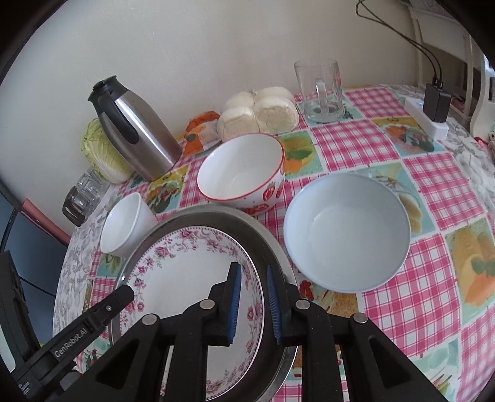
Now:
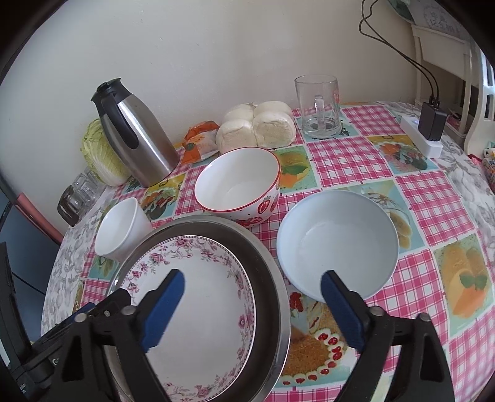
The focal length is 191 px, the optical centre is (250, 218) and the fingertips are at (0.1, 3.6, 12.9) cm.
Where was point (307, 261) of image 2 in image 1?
[316, 248]
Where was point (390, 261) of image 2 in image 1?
[402, 246]
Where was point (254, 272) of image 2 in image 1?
[261, 261]
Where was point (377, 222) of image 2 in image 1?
[386, 205]
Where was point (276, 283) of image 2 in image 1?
[284, 272]
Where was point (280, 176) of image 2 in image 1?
[284, 162]
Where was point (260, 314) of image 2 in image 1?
[268, 305]
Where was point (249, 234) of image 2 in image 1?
[255, 222]
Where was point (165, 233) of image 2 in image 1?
[169, 226]
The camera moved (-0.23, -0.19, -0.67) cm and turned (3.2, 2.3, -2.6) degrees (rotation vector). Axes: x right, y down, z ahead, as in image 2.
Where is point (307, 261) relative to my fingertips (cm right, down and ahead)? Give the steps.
In image 1: (316, 248)
Lens distortion: small
Corrected for the turn = (316, 248) rotated by (-3.2, -2.3, 2.6) degrees = (307, 261)
Parallax in x = 307 - 307 = 0 px, too small to triangulate
Estimated depth ~ 17.8 cm
Right of the camera ~ 5.5 cm
Down from the camera ~ 4.3 cm
From the fingertips = (right, down, depth) - fingertips = (5.5, 4.3, 17.8) - (0.1, 3.6, 12.9) = (5.4, 0.7, 4.9) cm
Between the fingers? no
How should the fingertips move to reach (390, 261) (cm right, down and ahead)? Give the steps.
In image 1: (402, 246)
Lens distortion: too large to triangulate
Estimated depth ~ 12.8 cm
Right of the camera ~ 12.0 cm
Down from the camera ~ 3.7 cm
From the fingertips = (right, down, depth) - fingertips = (12.0, 3.7, 12.8) - (0.1, 3.6, 12.9) = (11.9, 0.1, -0.1) cm
Between the fingers? no
